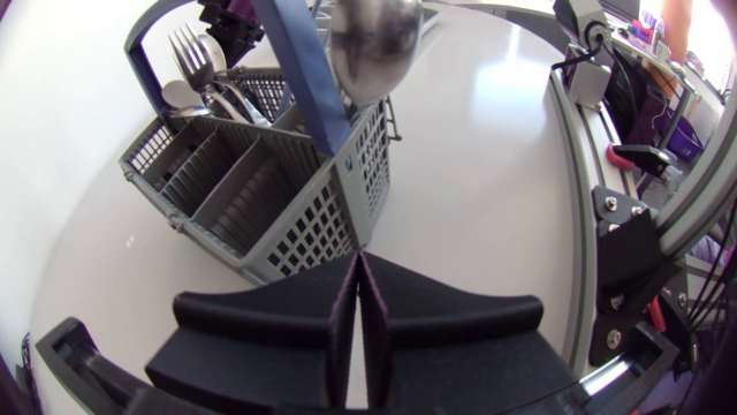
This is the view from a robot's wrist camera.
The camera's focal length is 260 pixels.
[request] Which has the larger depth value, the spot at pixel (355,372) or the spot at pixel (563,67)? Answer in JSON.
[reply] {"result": "spot at pixel (563,67)"}
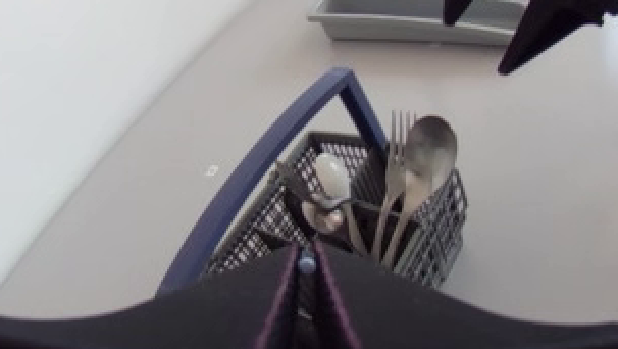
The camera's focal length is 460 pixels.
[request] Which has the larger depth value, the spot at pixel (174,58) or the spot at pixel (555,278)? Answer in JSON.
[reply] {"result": "spot at pixel (174,58)"}
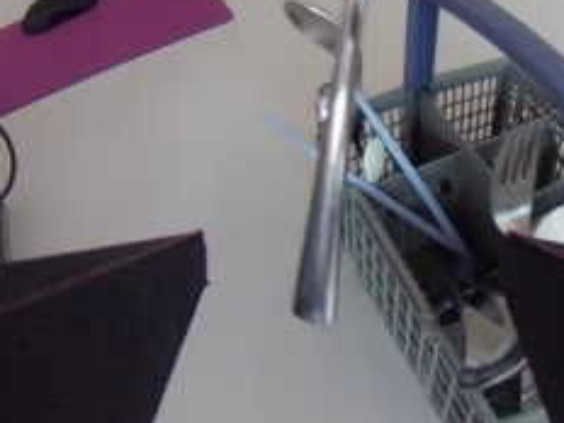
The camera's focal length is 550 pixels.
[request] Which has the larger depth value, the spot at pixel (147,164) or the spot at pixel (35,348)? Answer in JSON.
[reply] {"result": "spot at pixel (147,164)"}
